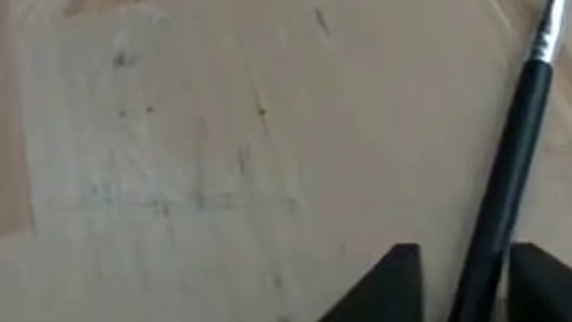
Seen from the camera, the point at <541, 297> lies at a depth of 0.08 m.
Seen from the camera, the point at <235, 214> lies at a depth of 0.10 m.
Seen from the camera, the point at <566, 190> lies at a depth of 0.10 m.
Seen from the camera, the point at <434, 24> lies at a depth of 0.12 m.
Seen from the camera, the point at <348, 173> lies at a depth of 0.11 m.
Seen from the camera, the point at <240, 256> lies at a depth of 0.10 m.
